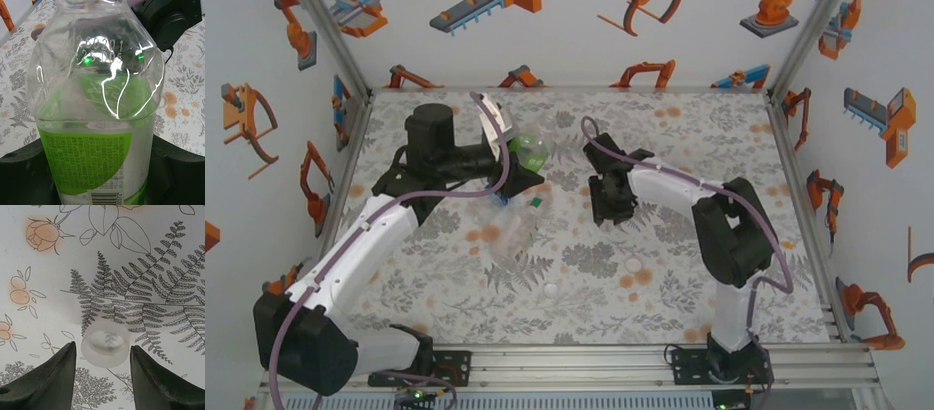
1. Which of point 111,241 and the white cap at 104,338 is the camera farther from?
white cap at 104,338
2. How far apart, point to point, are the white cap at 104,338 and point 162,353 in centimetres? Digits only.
4.3
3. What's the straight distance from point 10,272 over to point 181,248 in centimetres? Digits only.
10.1
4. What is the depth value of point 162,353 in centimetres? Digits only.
16.7
